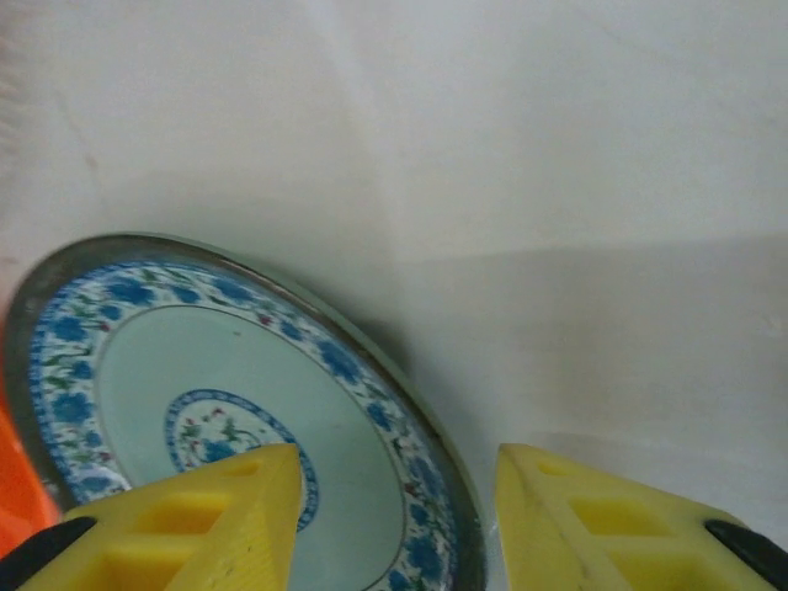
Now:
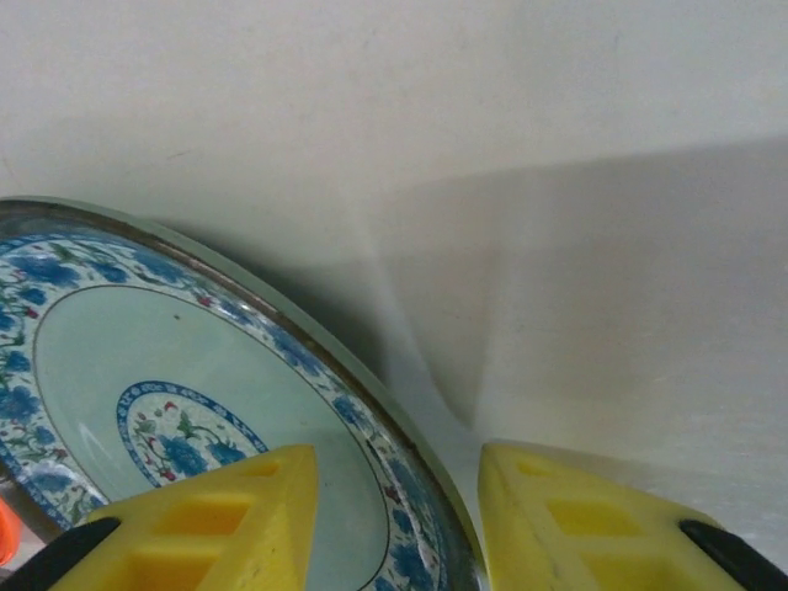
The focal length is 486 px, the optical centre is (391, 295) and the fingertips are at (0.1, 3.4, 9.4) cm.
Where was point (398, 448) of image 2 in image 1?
[421, 444]
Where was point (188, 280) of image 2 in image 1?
[254, 302]
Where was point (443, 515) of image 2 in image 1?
[459, 501]
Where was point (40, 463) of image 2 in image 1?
[86, 465]
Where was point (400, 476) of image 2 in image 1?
[419, 472]
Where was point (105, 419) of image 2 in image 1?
[153, 424]
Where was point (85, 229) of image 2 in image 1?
[176, 258]
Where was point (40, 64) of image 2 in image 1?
[149, 130]
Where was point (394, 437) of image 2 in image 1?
[421, 432]
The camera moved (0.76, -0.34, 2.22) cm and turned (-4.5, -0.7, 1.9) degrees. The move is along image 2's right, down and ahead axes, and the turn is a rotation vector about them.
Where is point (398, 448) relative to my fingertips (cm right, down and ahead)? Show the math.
Match in image 1: (421, 444)
Lens distortion: small
Without the rotation = (421, 444) rotated by (4.5, 0.7, -1.9) degrees = (430, 402)
Disparity in y = 402 - 448 = -46 px
Pixels from centre = 402 - 295 = 107 px
Depth = (focal length * move down - pixels from centre * move ahead) / disparity = (486 * (-0.34) - 107 * 2.22) / (-46) = (-165.24 - 237.54) / (-46) = -402.78 / (-46) = 8.8 cm
Right of the camera = (x - centre x) * depth / focal length = (398 - 391) * 8.8 / 486 = 0.1 cm
Down from the camera = (y - centre y) * depth / focal length = (448 - 295) * 8.8 / 486 = 2.8 cm
From the fingertips = (right, down, depth) - fingertips = (0.1, 2.8, 8.8) - (0.1, 3.4, 9.4) = (0.0, -0.6, -0.6) cm
Between the fingers? yes
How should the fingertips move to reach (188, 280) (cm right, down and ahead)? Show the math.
Match in image 1: (254, 302)
Lens distortion: small
Without the rotation = (254, 302) rotated by (4.5, 0.7, -1.9) degrees = (260, 268)
Disparity in x = 260 - 188 = 72 px
Pixels from centre = 260 - 391 = -131 px
Depth = (focal length * move right - pixels from centre * move ahead) / disparity = (486 * 0.76 - (-131) * 2.22) / 72 = (369.36 - (-290.82)) / 72 = 660.18 / 72 = 9.2 cm
Right of the camera = (x - centre x) * depth / focal length = (188 - 391) * 9.2 / 486 = -3.8 cm
Down from the camera = (y - centre y) * depth / focal length = (280 - 295) * 9.2 / 486 = -0.3 cm
From the fingertips = (right, down, depth) - fingertips = (-3.8, -0.3, 9.2) - (0.1, 3.4, 9.4) = (-3.9, -3.7, -0.2) cm
Between the fingers? no
